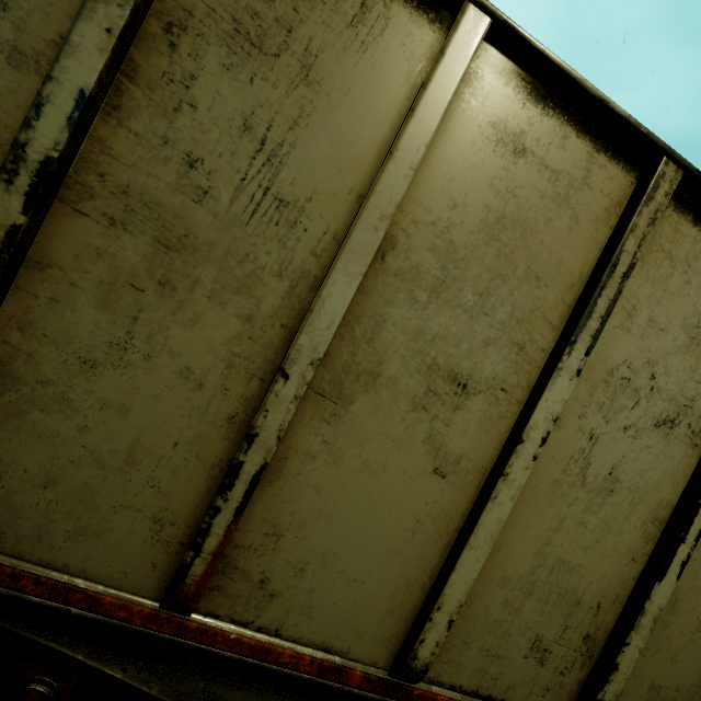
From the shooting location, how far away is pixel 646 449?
1894mm

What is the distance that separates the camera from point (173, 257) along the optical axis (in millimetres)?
1396

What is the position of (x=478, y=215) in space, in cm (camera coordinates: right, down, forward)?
(58, -62, 160)

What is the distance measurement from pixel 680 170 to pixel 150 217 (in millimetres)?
2400

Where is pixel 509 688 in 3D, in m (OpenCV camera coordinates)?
(0.86, 1.82, 1.89)

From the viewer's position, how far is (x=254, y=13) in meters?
1.36

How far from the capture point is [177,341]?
4.69 feet

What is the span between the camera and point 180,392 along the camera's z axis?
4.75ft

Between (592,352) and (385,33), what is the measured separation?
1739 millimetres

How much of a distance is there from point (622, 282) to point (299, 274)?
1.53 m

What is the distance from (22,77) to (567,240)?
231 cm

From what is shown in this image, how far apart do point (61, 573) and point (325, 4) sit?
100.0 inches

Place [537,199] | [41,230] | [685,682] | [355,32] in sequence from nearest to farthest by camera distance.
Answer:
[41,230] < [355,32] < [537,199] < [685,682]

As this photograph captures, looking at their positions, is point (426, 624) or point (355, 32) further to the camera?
point (426, 624)

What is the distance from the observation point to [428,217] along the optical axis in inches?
61.5

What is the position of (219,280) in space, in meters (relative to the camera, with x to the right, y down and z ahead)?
(-0.54, -0.28, 1.43)

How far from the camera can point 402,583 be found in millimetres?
1712

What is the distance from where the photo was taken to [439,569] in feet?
5.71

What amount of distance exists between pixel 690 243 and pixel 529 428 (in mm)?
1310

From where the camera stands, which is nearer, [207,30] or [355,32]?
[207,30]

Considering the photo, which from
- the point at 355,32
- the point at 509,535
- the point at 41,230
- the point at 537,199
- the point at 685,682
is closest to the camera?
the point at 41,230

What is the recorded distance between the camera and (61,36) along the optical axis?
1263 millimetres
